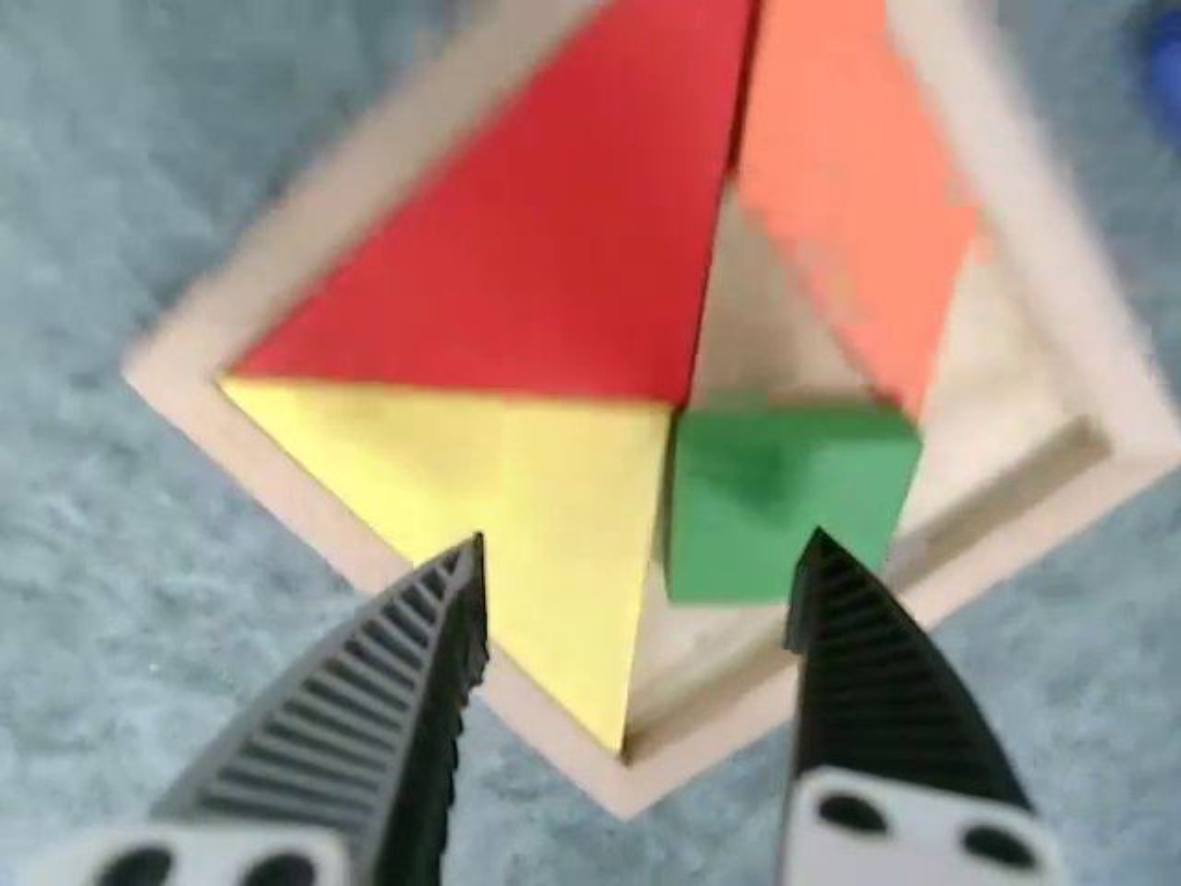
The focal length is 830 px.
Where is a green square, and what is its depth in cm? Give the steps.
Position in the image: (764, 475)
Edge pixels: (672, 503), (903, 503)
Apparent span = 903 − 672 = 231 px
Real span ≈ 3.7 cm
Distance = focal length × real span / apparent span = 830 × 3.7 / 231 = 13.3 cm
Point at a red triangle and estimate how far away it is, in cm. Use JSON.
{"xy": [543, 266], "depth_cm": 11.9}
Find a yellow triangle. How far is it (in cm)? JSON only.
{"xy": [556, 478], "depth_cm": 13.5}
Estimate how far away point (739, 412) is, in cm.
13.0
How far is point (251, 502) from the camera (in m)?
0.143
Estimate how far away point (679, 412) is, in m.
0.131
